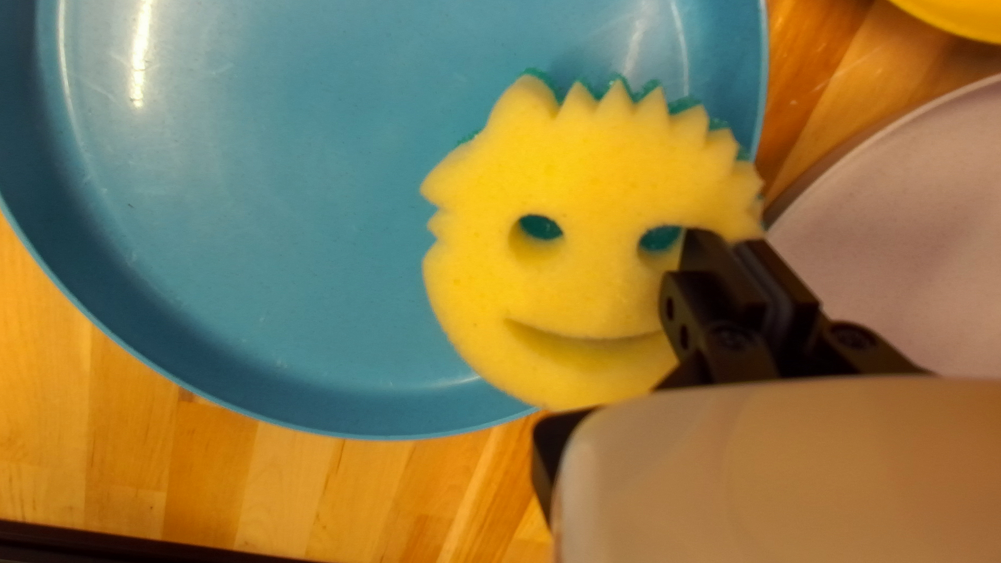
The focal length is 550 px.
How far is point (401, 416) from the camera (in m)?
0.237
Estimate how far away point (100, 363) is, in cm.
23.3
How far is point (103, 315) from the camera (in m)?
0.197
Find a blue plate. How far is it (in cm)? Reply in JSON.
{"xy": [261, 208], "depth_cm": 20.6}
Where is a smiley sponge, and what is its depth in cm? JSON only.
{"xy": [584, 271], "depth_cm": 15.3}
